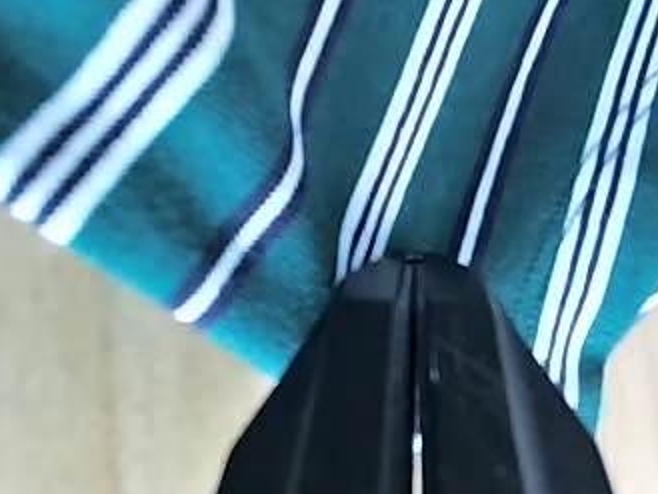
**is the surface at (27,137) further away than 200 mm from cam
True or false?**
False

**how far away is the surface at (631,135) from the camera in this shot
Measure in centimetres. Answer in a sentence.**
The surface at (631,135) is at a depth of 11.7 cm.

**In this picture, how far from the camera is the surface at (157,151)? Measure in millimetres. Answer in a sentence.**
The depth of the surface at (157,151) is 79 mm.

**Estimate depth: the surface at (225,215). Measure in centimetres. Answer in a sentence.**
From the viewpoint of this photo, the surface at (225,215) is 8.3 cm away.

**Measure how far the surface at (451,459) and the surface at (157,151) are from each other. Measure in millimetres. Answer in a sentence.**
The vector from the surface at (451,459) to the surface at (157,151) has a length of 51 mm.

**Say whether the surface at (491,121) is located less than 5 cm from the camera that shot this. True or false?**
False

